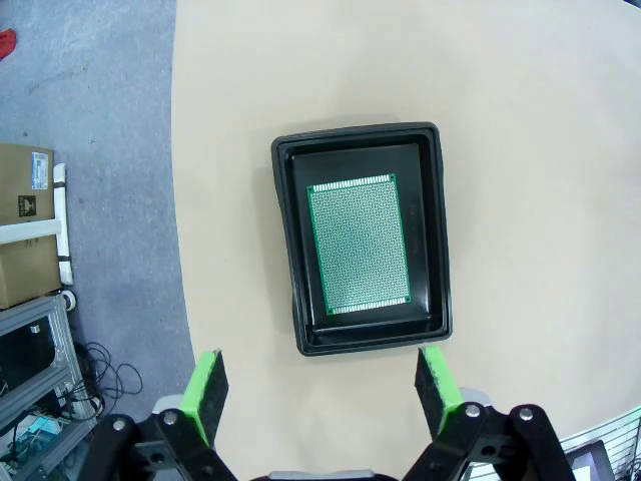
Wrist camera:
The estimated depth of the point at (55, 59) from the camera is 109.0 centimeters.
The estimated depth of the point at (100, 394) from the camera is 129.4 centimeters.
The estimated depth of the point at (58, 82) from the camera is 110.7 centimeters.
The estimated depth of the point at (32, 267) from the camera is 102.4 centimeters.
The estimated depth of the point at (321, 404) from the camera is 34.9 centimeters.
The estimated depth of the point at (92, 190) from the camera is 117.2 centimeters.
